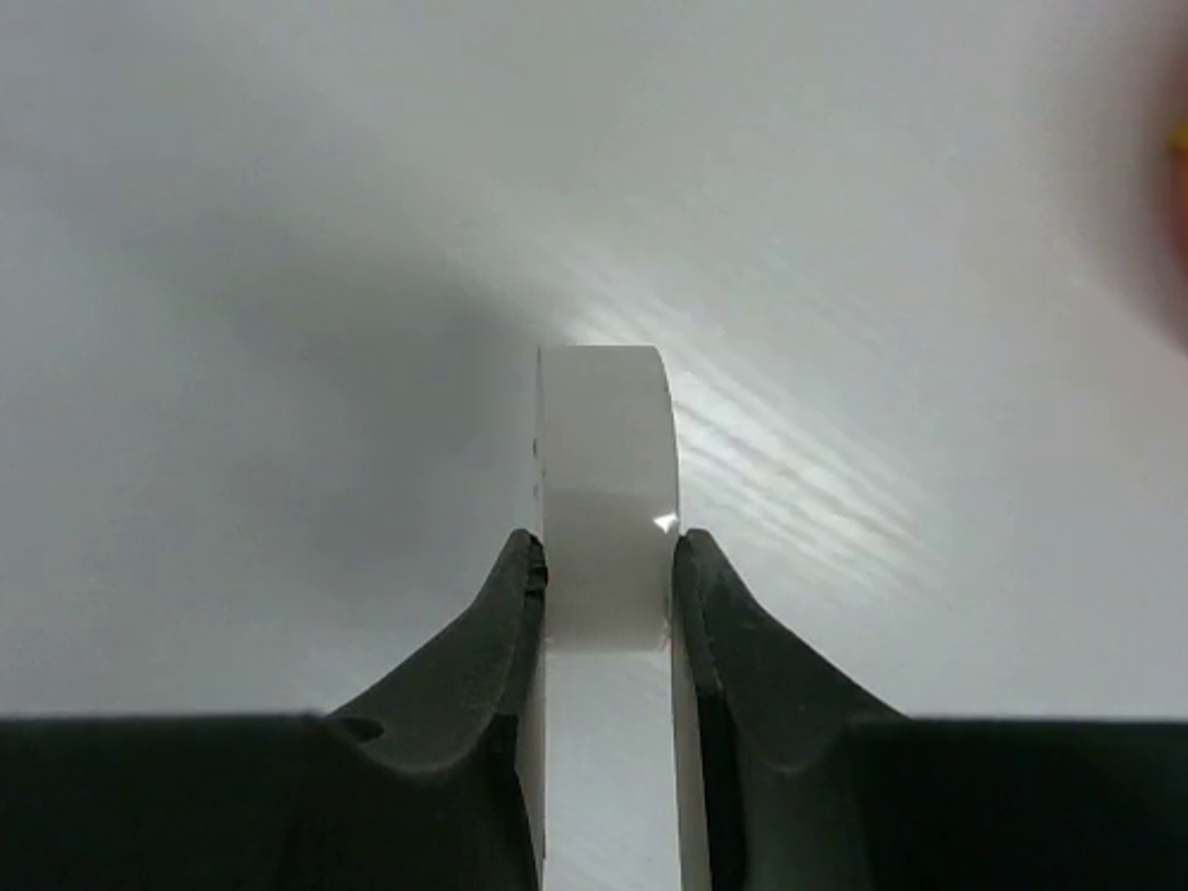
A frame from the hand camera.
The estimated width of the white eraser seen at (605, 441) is 0.8 inches.
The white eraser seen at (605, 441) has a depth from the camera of 5.5 inches.
